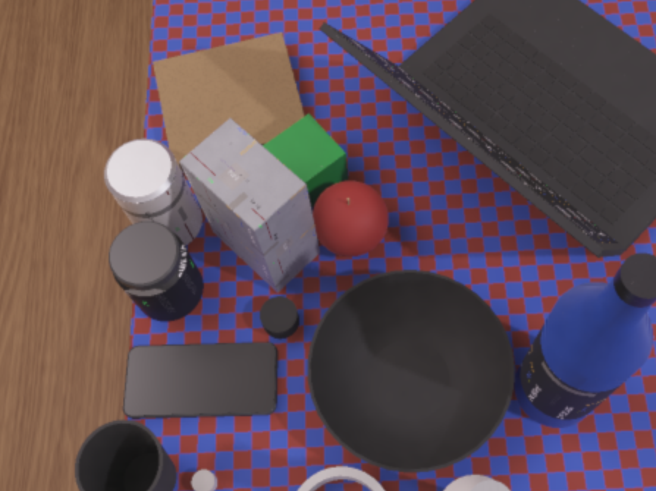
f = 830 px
Range to the cube at (310, 156)?

820 millimetres.

Could you estimate how far the bottle at (590, 343) is from the camera?

570 millimetres.

please estimate depth for the surface at (128, 446)

746 millimetres.

So how far away from us is the phone at (201, 380) in this picture?

793 millimetres.

Estimate the true distance between the jar at (156, 270) and the cube at (310, 156).

192 millimetres.

Which sits further from the lens, the jar at (156, 270) or the surface at (551, 321)?

The jar at (156, 270).

Where along the depth axis is the surface at (195, 414), counting from the camera?

781 millimetres.

What's the range from the camera to the surface at (483, 327)?

766 millimetres.

